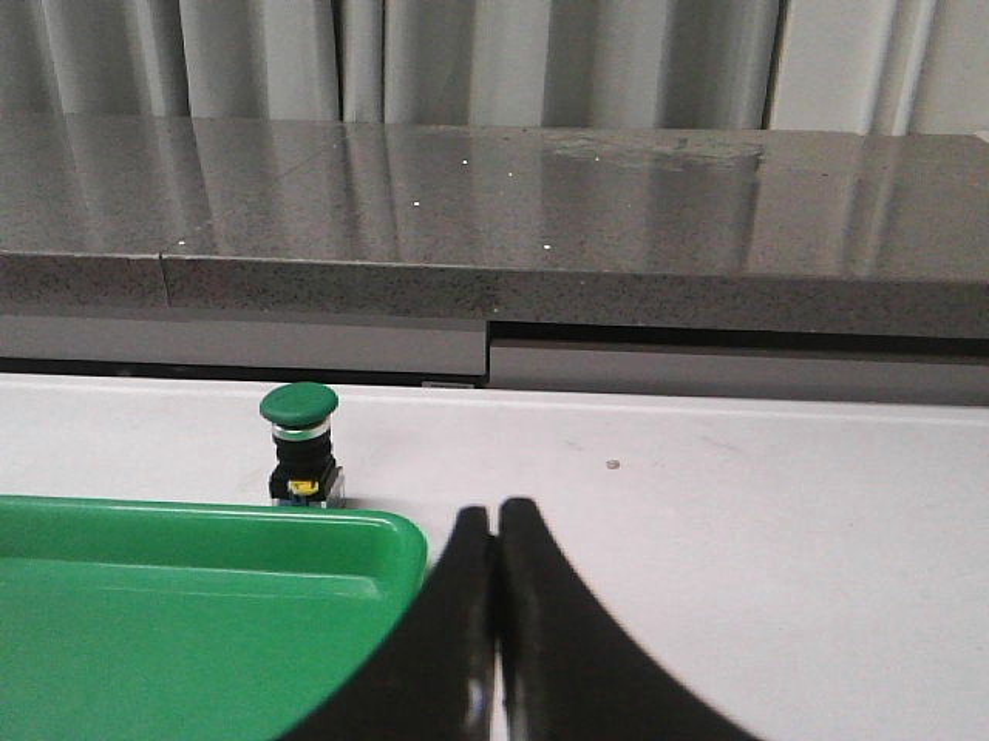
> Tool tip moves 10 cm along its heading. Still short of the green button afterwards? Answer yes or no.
yes
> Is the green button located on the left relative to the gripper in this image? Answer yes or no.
yes
